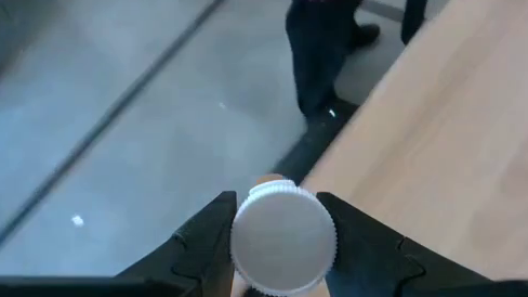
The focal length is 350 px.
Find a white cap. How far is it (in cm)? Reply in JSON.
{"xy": [282, 232], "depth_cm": 8.3}
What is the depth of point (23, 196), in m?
1.700
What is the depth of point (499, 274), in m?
0.241
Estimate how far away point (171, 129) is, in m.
1.631
